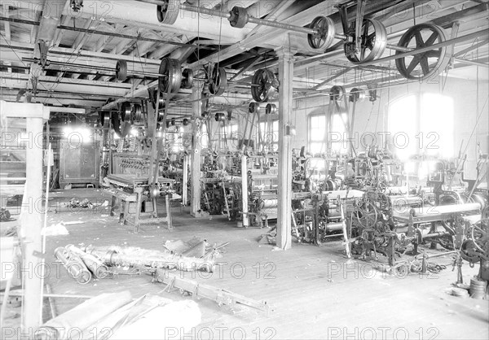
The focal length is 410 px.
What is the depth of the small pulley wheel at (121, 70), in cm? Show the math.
Edge pixels: (122, 59), (122, 81)
True span ≈ 34.7 cm
Span in pixels = 81 - 59 = 22 px
Distance = focal length × true span / span in pixels = 410 × 34.7 / 22 = 646.7 cm
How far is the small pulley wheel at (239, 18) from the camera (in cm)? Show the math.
Edge pixels: (238, 6), (238, 28)
True span ≈ 21.3 cm
Span in pixels = 28 - 6 = 22 px
Distance = focal length × true span / span in pixels = 410 × 21.3 / 22 = 397.0 cm
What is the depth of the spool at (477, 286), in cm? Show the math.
Edge pixels: (476, 276), (476, 299)
True span ≈ 23.0 cm
Span in pixels = 299 - 276 = 23 px
Distance = focal length × true span / span in pixels = 410 × 23.0 / 23 = 410.0 cm
